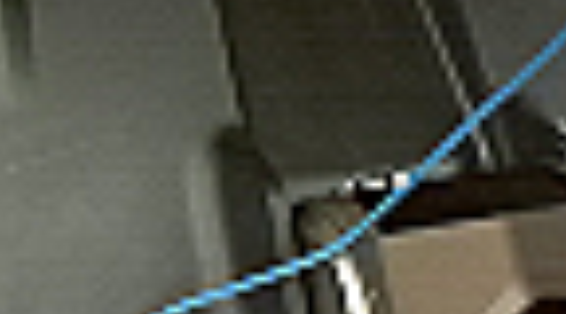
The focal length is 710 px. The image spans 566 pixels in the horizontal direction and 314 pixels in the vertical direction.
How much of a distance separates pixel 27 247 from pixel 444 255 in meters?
0.23

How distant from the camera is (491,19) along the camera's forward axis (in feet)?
1.78

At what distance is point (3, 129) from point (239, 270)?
16.0 centimetres

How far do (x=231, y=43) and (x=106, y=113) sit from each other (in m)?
0.11

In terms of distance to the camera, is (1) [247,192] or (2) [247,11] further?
(2) [247,11]

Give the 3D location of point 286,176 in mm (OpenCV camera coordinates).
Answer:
(2, 12, 476)

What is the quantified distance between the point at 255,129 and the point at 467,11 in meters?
0.19

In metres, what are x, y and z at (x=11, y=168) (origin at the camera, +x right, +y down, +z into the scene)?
(-0.157, 0.007, 0.405)

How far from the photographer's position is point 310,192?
1.563ft

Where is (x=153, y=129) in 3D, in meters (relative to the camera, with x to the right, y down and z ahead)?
(-0.080, -0.017, 0.432)

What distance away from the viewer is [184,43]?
0.45 metres

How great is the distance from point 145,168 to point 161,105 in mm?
41

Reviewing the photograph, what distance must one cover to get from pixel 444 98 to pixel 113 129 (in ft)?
0.83

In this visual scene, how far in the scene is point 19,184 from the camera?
40.5 centimetres

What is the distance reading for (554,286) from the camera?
0.29 meters

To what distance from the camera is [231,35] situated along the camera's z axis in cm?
49.9

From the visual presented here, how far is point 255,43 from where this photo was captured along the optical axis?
0.50 meters

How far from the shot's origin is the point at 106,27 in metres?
0.44

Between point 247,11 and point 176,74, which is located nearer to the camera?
point 176,74

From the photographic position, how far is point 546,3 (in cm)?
56.8

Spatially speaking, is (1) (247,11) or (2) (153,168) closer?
(2) (153,168)
